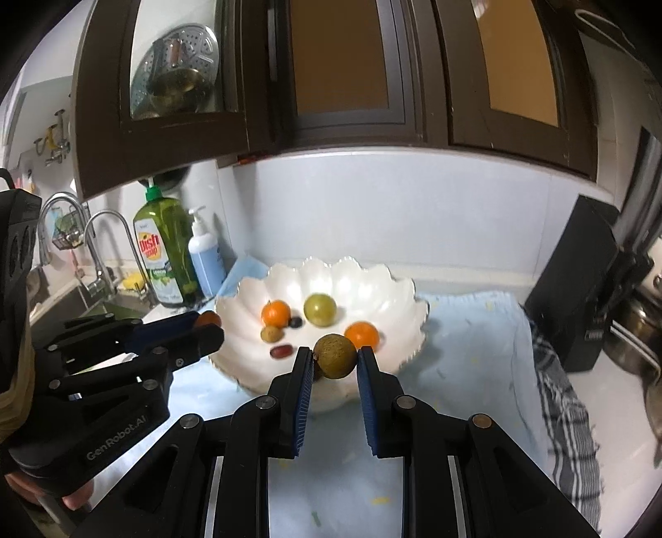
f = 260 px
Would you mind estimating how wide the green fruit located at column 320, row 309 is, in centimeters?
4.7cm

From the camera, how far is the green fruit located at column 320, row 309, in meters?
0.357m

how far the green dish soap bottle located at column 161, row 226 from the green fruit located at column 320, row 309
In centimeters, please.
32.6cm

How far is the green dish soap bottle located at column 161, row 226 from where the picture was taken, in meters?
0.378m

